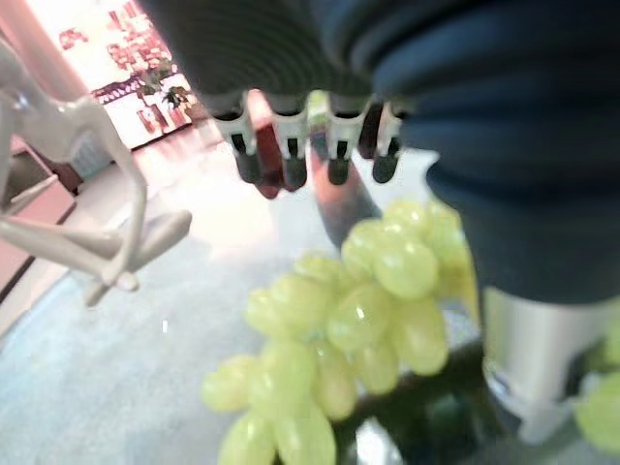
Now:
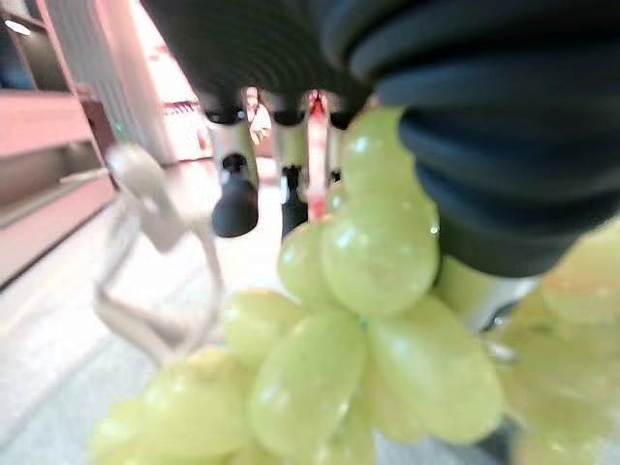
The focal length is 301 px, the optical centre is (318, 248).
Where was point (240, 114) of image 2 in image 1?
on the gripper
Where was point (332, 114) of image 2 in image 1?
on the gripper
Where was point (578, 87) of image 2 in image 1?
on the gripper
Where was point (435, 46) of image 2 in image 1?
on the gripper
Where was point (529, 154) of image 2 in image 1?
on the gripper
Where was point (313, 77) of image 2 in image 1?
on the gripper
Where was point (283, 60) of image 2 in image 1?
on the gripper
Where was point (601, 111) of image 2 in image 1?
on the gripper
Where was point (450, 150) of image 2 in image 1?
on the gripper
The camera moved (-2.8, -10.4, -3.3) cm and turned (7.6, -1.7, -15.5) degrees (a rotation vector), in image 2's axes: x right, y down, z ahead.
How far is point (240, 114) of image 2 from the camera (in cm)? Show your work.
Same point in image 1: it moves with the camera, so can't triangulate
Depth by eye ~ 10.3 cm
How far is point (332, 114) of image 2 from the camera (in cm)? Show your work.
Same point in image 1: it moves with the camera, so can't triangulate
Depth by eye ~ 10.8 cm
